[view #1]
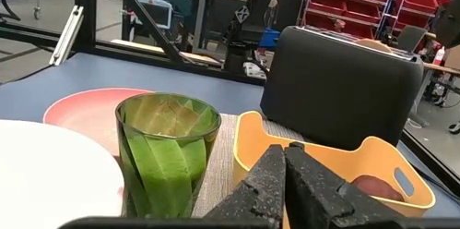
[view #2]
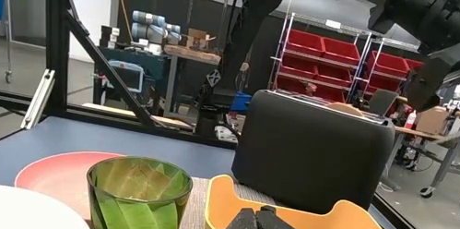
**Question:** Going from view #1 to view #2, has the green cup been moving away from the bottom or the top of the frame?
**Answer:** the top

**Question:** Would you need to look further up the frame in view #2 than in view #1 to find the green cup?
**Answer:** no

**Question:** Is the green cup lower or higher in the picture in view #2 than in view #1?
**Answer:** lower

